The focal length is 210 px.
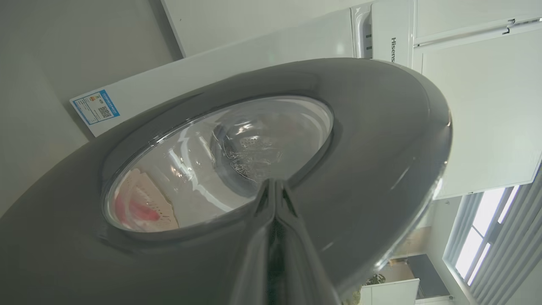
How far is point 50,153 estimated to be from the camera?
1.505ft
